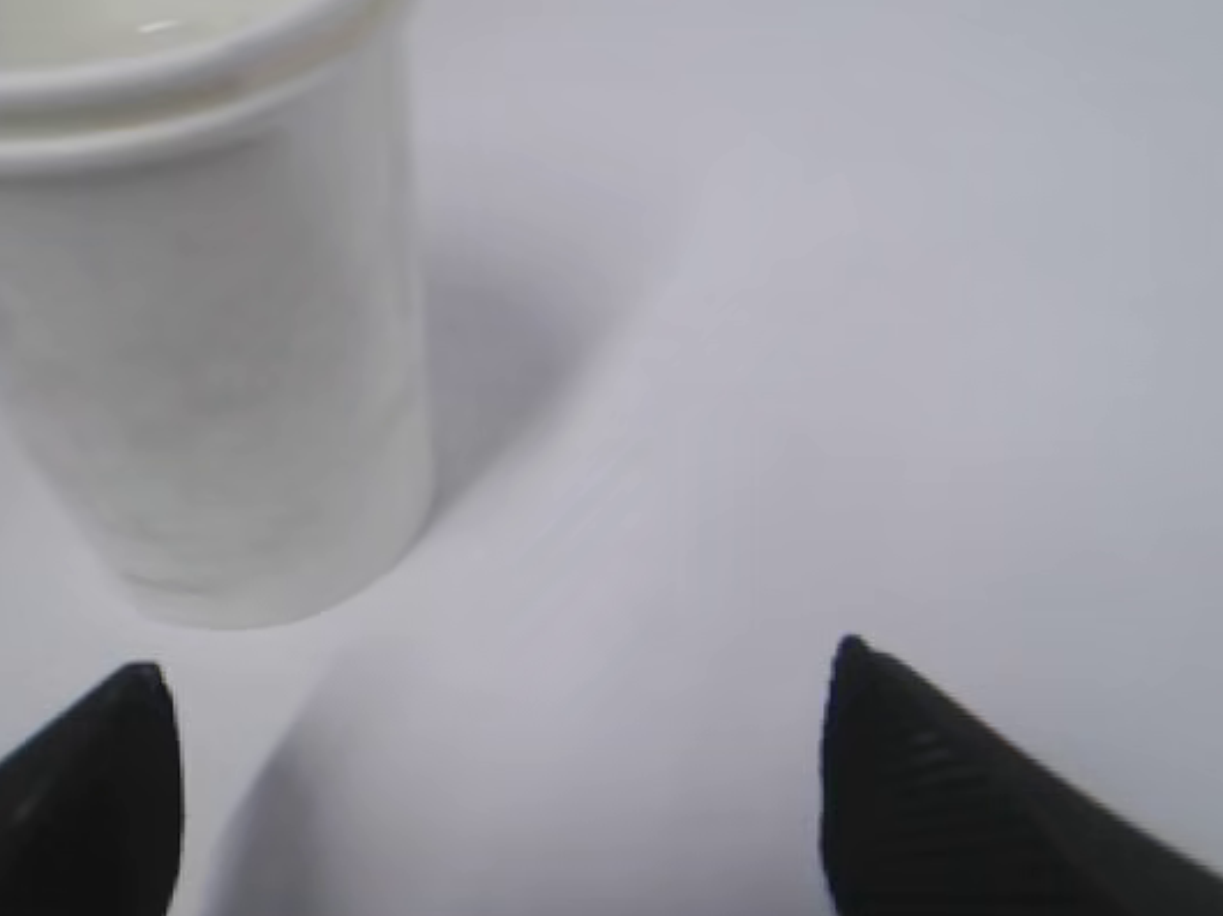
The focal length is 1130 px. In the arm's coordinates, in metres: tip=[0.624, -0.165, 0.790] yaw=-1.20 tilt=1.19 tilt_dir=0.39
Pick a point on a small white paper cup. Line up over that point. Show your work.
Small white paper cup: at (185, 308)
Where the gripper would land: (510, 836)
Offset right in the image ≈ -0.029 m
Offset up in the image ≈ 0.027 m
Image right, in the arm's axes = (cos(yaw), sin(yaw)) = (cos(-1.20), sin(-1.20)) = (0.362, -0.932)
Image up, in the arm's axes = (-sin(yaw), cos(yaw)) = (0.932, 0.362)
Move = offset right × image right + offset up × image up = -0.029 × (0.362, -0.932) + 0.027 × (0.932, 0.362) = (0.015, 0.037) m
New position = tip + move = (0.624, -0.165) + (0.015, 0.037) = (0.639, -0.128) m
Distance to move = √(0.015² + 0.037²) = 0.040 m
Lined up to begin with (within 0.02 m)? 0.040 ≥ 0.02, so no
